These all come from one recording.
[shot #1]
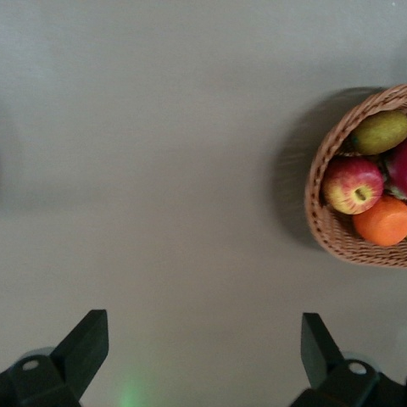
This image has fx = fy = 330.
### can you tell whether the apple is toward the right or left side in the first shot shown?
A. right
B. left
A. right

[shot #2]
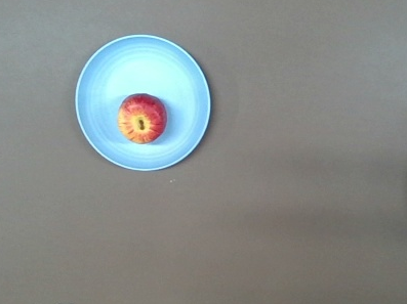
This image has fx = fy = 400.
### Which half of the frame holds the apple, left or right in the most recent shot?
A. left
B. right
A. left

